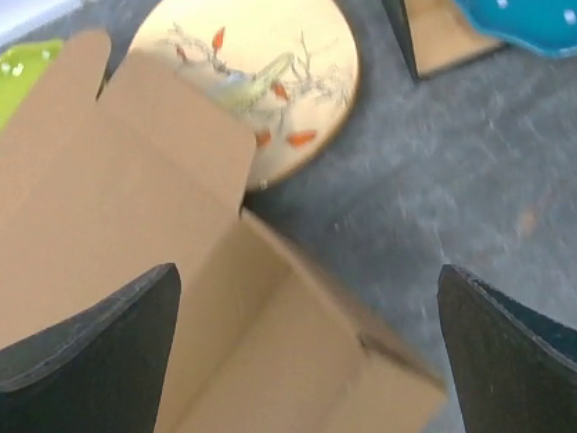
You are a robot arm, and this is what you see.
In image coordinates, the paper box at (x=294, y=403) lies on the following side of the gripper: left.
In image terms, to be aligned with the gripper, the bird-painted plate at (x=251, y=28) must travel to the right.
